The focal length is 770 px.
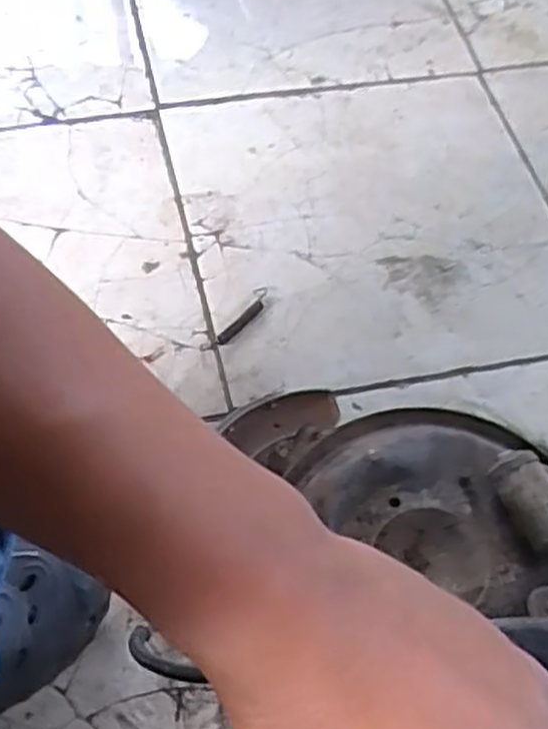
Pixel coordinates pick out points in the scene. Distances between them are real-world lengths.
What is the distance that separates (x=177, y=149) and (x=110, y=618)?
51.5 cm

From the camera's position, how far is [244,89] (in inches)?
35.74

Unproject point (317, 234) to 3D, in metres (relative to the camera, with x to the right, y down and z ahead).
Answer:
(0.044, -0.137, 0.820)

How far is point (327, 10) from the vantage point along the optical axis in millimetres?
966

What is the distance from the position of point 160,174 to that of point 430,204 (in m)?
0.294

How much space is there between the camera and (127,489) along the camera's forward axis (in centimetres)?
16.8

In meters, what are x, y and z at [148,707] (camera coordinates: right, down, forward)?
(-0.097, 0.265, 0.578)

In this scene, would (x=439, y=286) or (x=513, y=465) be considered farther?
(x=439, y=286)

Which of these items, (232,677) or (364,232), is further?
(364,232)

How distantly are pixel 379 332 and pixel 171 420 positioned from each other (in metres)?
0.592

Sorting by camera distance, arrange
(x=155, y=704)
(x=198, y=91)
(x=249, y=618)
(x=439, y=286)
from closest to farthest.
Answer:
(x=249, y=618)
(x=155, y=704)
(x=439, y=286)
(x=198, y=91)

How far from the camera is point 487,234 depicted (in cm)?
83.5

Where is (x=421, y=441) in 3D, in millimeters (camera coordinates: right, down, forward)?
(126, 67, 668)

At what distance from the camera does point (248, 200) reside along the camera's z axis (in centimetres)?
82.9

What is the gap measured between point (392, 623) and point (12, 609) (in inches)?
17.37

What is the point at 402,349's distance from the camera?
0.758 m

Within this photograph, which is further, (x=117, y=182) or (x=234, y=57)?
(x=234, y=57)

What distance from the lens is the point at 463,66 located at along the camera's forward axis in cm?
95.4

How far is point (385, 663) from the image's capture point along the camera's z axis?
176mm

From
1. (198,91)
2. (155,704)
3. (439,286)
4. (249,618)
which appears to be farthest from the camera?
(198,91)

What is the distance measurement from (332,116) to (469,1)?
0.877 feet

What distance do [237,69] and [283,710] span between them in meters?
0.859

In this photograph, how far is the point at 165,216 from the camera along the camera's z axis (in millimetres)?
821
